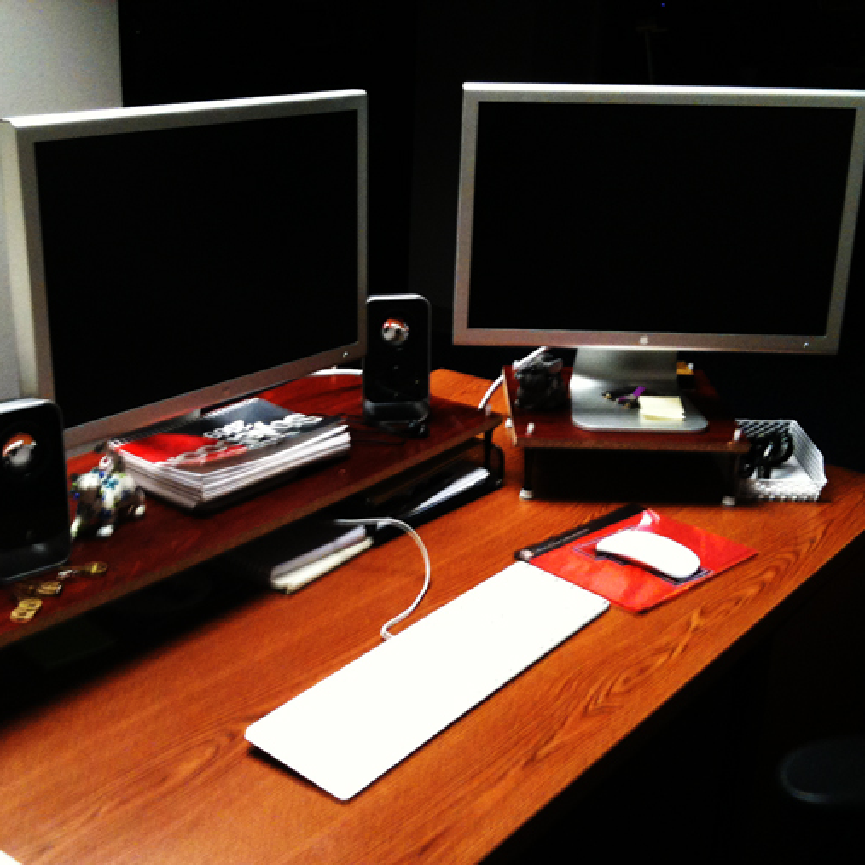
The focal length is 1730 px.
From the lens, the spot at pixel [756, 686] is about 199 centimetres away.
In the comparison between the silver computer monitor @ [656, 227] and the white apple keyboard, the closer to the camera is the white apple keyboard.
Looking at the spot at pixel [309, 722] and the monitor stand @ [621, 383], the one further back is the monitor stand @ [621, 383].
